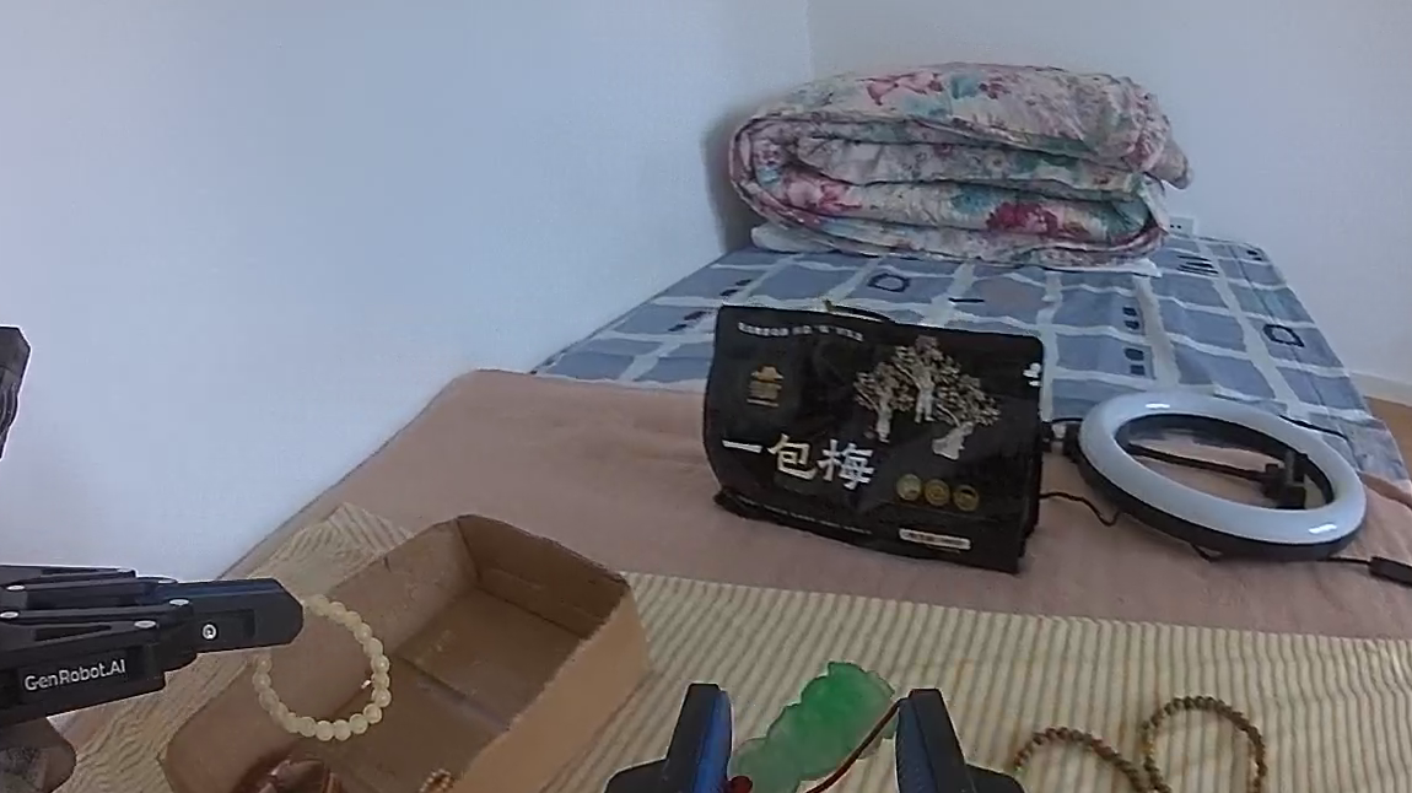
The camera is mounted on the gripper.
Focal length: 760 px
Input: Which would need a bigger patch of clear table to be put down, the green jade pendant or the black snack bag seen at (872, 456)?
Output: The black snack bag.
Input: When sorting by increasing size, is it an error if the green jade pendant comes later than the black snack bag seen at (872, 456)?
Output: Yes.
